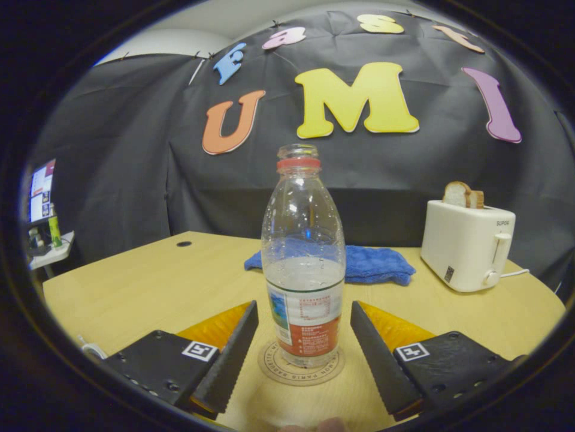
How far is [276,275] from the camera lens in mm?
120

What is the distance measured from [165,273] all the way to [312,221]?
17.04 inches

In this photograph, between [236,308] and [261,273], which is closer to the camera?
[236,308]

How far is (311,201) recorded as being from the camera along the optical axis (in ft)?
0.39

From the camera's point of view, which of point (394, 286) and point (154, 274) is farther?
point (154, 274)

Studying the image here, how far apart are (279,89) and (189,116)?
0.58 metres

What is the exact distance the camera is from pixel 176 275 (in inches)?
14.52

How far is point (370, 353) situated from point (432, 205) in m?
0.40

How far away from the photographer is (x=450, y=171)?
13.27 inches

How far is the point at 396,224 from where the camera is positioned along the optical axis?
0.45 m

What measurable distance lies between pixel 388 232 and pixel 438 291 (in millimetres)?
251

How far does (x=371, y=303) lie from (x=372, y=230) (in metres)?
0.27

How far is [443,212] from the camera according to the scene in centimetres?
28.9

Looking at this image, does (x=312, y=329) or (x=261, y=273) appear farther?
(x=261, y=273)

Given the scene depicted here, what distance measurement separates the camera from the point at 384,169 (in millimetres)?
426

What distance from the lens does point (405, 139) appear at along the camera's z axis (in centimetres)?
38.4

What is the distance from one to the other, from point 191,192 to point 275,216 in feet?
2.73

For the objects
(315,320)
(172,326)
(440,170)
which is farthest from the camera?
(440,170)

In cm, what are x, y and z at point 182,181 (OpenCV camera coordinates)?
(-52.7, -19.5, 84.4)

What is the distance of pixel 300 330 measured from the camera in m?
0.12

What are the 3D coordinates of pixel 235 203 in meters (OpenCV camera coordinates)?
(-0.190, -0.053, 0.676)

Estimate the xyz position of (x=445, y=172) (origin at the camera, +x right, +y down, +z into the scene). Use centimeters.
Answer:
(38.6, -12.7, 34.4)

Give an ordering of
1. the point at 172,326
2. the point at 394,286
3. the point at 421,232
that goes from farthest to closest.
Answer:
the point at 421,232
the point at 394,286
the point at 172,326
